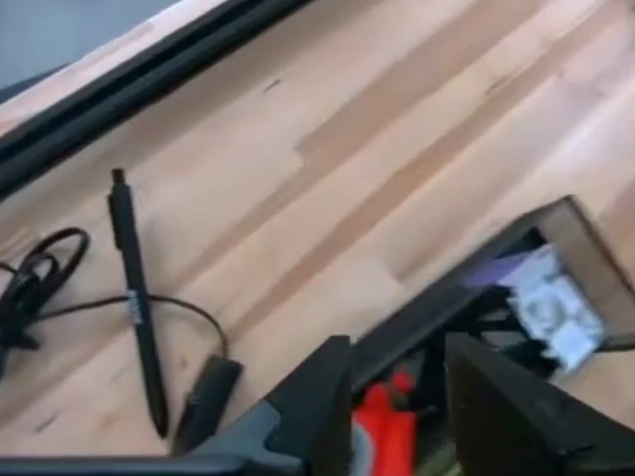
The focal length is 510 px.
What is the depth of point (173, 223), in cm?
29.1
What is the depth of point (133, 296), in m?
0.273
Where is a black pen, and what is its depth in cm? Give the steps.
Position in the image: (119, 199)
Endpoints: (115, 170), (159, 434)
Span in the image = sqrt((159 - 115)^2 + (434 - 170)^2) = 268 px
Real span: about 14.8 cm
Depth = focal length * real span / span in the image = 510 * 14.8 / 268 = 28.2 cm
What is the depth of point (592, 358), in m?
0.354
